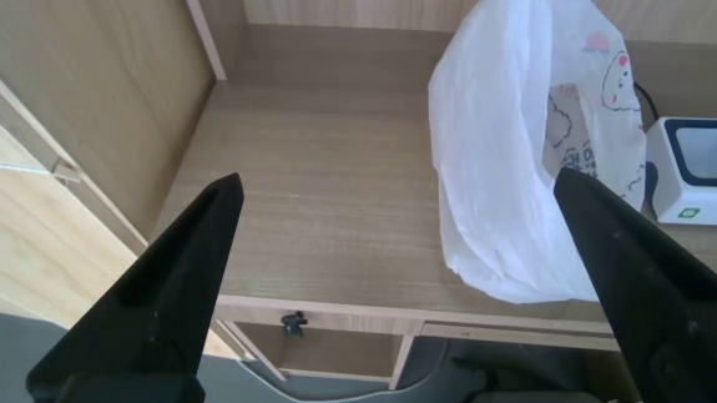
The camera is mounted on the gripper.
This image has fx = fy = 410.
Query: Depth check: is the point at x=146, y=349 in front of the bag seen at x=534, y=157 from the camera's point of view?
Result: yes
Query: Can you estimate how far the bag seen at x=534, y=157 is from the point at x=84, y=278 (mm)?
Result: ~663 mm
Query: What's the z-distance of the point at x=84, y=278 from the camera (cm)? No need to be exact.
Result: That's 64 cm.
